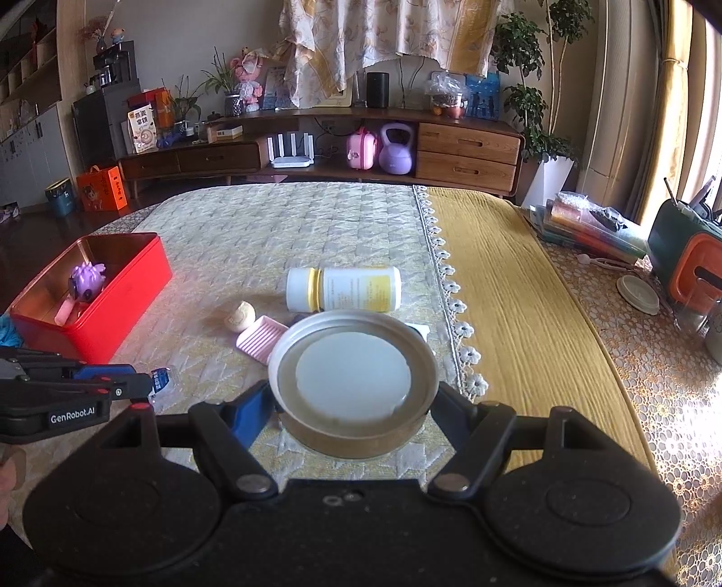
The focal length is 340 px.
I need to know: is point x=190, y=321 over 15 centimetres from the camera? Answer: yes
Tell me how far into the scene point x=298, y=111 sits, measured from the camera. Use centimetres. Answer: ~161.2 centimetres
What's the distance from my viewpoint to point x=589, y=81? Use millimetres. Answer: ~1111 millimetres
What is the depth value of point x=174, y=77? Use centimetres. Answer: ~166.0 centimetres
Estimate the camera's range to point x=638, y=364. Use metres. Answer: ~0.281 metres
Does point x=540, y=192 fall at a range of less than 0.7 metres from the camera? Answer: no
